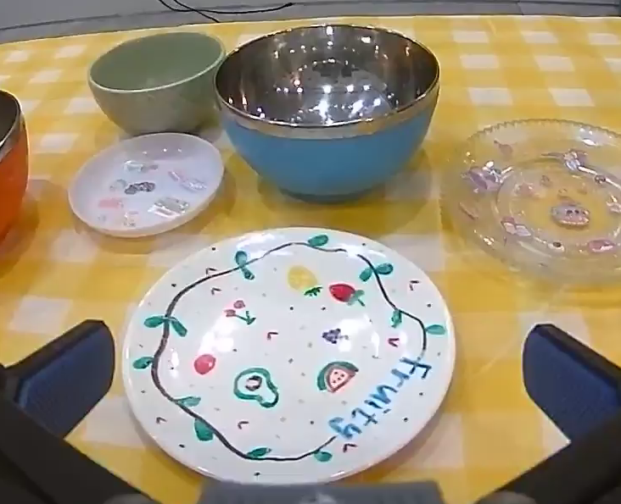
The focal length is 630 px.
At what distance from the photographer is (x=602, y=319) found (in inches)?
11.19

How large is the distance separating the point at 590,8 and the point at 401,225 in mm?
1576

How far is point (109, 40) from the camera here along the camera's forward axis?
579mm

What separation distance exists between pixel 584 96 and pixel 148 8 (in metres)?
1.552

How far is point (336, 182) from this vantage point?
13.08 inches

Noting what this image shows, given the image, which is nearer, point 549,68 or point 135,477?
point 135,477

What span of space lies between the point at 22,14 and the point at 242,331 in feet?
6.065

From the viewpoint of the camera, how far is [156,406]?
25.7 cm

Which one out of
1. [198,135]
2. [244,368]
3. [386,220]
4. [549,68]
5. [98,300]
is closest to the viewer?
[244,368]

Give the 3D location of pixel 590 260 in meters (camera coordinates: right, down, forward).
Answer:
(0.147, 0.007, 0.312)

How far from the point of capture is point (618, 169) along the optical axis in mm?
362

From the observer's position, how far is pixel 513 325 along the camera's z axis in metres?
0.288

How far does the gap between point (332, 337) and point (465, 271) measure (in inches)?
3.19

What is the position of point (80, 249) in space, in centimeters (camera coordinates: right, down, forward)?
(-13.2, 0.1, 35.0)

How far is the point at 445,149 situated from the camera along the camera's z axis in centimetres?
40.0

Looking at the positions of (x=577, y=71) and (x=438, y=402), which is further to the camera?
(x=577, y=71)

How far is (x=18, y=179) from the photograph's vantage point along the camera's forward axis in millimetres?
333

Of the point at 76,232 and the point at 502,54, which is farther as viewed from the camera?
the point at 502,54

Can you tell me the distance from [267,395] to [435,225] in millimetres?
141

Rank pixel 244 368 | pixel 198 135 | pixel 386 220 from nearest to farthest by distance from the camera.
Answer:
pixel 244 368 → pixel 386 220 → pixel 198 135

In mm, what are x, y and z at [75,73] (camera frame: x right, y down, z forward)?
(-213, -158, 532)

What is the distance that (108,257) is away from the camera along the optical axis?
0.345 metres
